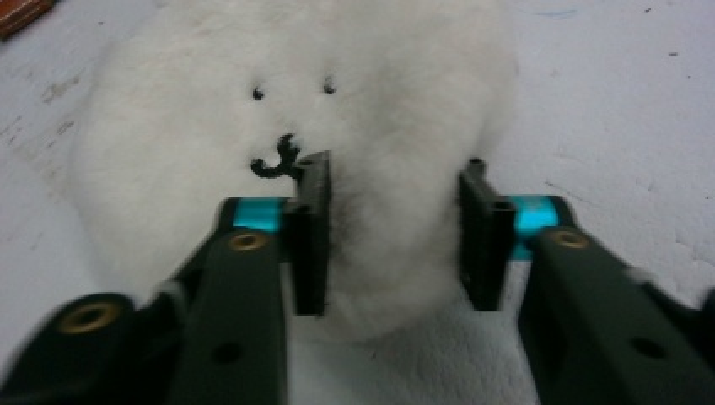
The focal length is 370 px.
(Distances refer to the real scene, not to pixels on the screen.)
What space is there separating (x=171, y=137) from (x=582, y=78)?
0.462 ft

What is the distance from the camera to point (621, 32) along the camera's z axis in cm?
12.3

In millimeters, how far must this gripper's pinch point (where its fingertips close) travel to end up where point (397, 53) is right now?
53

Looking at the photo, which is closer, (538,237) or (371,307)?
(538,237)

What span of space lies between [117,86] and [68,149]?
5.2 cm

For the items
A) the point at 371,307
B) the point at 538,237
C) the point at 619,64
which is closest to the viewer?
the point at 538,237

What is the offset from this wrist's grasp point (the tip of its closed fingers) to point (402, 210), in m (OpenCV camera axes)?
(0.003, -0.004, -0.018)

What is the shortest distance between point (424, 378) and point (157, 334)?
0.214 feet

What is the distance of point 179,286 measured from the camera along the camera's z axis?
0.066 m

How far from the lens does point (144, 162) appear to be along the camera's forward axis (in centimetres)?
12.4

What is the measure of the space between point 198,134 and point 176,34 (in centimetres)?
5.0

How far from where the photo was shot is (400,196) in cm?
9.5

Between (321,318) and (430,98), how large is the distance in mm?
66

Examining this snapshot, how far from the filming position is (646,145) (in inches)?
4.13

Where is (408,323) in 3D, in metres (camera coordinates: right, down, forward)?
(0.013, 0.031, 0.095)

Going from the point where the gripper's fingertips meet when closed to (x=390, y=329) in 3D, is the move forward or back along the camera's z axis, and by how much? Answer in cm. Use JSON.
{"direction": "back", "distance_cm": 1.9}

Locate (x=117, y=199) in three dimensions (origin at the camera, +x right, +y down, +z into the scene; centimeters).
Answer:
(-7.9, -0.1, 12.0)

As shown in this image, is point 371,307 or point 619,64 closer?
point 371,307

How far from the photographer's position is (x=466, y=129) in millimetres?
101

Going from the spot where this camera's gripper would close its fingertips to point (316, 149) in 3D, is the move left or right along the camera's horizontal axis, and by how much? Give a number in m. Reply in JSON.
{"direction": "left", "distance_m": 0.022}

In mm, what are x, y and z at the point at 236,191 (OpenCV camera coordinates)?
(-39, -3, 119)

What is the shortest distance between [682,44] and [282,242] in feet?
0.452

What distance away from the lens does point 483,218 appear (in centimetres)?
8.1

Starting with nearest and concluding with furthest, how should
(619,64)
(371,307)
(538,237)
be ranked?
1. (538,237)
2. (371,307)
3. (619,64)

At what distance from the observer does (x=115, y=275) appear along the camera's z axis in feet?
0.398

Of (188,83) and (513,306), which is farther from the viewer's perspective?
(188,83)

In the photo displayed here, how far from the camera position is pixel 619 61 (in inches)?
4.66
